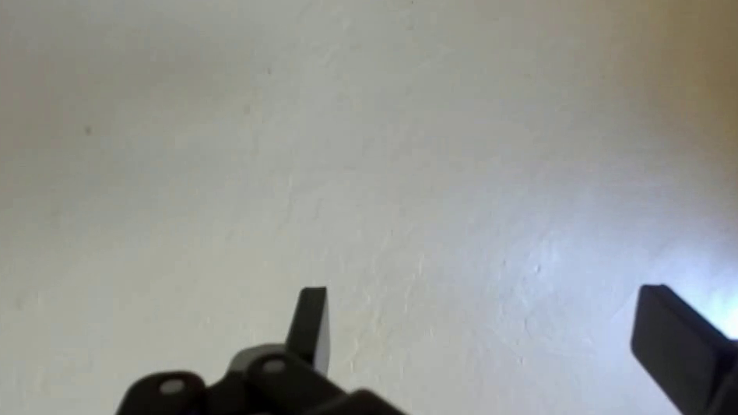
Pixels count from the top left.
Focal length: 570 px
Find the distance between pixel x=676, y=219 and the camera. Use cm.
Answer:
~64.0 cm
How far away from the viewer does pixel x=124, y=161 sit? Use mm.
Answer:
~290 mm
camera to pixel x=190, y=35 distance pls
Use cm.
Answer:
~29.5 cm
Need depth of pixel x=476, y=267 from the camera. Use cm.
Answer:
~46.3 cm
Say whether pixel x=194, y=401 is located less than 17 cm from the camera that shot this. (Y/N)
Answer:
Y
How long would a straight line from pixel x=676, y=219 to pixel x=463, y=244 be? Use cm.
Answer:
~33.5 cm
